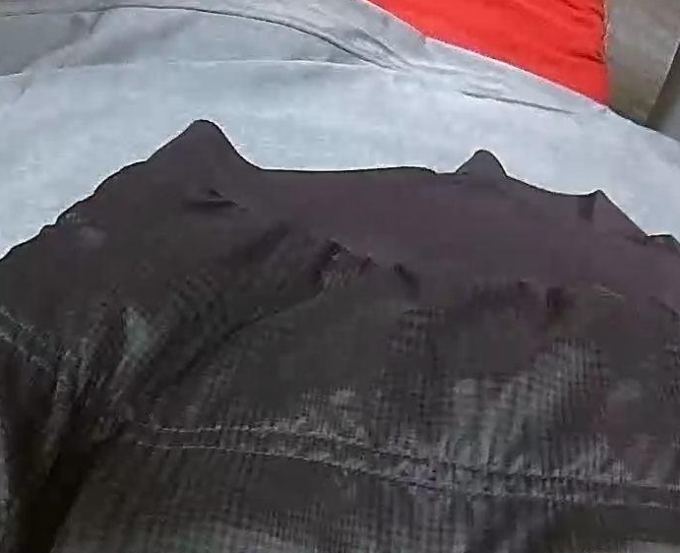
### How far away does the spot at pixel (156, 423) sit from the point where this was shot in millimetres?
135mm

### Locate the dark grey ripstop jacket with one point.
(463, 466)

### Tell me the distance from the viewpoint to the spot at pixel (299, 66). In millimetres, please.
502mm

